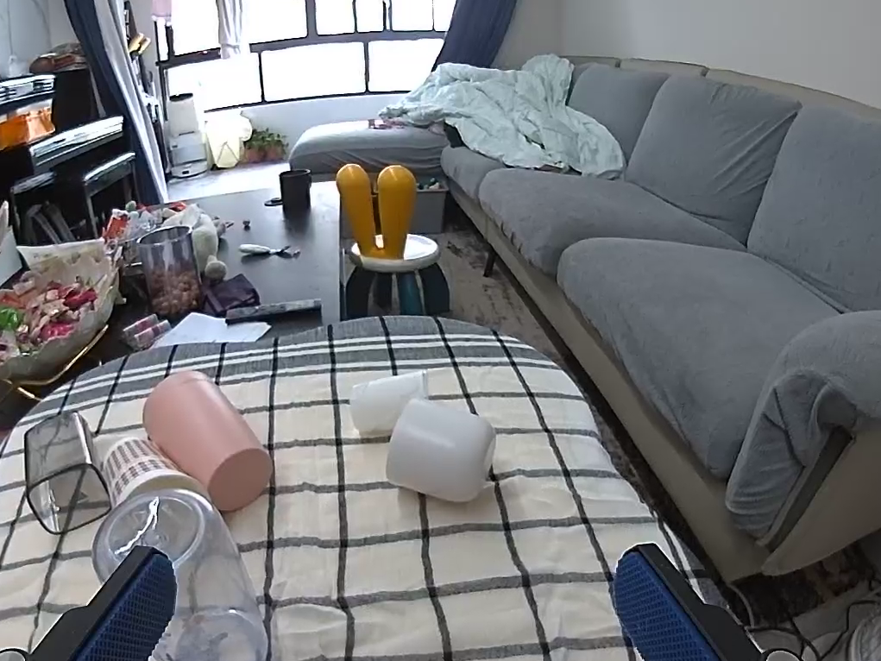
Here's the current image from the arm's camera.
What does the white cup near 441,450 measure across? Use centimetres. 6.9 centimetres
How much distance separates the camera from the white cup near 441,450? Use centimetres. It's roughly 35.6 centimetres from the lens.
